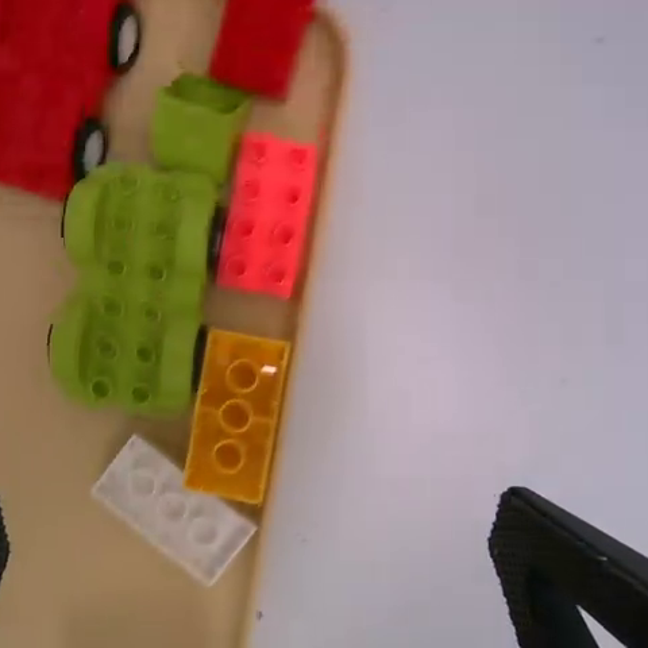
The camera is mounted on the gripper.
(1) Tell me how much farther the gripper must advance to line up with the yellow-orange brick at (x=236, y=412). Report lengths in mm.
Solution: 99 mm
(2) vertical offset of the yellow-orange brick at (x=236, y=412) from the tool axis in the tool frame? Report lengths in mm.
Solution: 46 mm down
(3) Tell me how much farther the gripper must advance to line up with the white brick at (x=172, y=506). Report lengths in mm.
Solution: 93 mm
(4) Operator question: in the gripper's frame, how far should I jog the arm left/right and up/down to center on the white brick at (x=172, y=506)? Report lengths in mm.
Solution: 32 mm to the left / 89 mm down
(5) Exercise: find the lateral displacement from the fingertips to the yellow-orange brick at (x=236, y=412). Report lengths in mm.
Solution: 5 mm to the left
